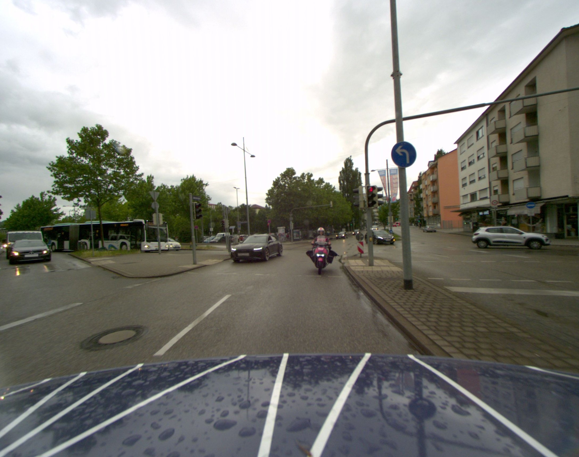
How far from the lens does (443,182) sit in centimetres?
5970

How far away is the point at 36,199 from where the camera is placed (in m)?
43.2

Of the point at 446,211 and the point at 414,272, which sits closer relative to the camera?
the point at 414,272

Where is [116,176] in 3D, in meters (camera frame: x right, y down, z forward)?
(-12.84, -3.80, 17.88)

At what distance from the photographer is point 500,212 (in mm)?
28490

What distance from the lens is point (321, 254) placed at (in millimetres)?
9404

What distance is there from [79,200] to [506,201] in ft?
136

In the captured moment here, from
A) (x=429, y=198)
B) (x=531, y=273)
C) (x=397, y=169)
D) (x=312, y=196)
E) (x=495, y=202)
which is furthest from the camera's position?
(x=429, y=198)

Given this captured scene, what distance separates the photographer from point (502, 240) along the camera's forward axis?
51.5ft

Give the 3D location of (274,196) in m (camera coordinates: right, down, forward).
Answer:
(-2.92, -6.38, 48.19)

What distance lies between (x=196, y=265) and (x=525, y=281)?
12.5 metres

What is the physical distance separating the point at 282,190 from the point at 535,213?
102 ft

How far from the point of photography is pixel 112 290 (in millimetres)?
7353

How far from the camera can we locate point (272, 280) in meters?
8.26

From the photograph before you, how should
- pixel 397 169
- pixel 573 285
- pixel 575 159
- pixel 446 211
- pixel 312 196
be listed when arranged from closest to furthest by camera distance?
1. pixel 397 169
2. pixel 573 285
3. pixel 575 159
4. pixel 312 196
5. pixel 446 211

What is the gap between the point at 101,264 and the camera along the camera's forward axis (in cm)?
1335

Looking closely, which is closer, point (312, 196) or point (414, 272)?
point (414, 272)

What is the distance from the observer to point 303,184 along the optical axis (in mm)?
45854

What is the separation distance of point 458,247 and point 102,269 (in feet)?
74.0

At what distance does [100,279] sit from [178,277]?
2874mm

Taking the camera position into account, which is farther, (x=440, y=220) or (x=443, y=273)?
(x=440, y=220)

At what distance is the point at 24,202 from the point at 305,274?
5799cm

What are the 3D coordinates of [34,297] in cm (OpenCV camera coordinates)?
(-720, 195, 672)
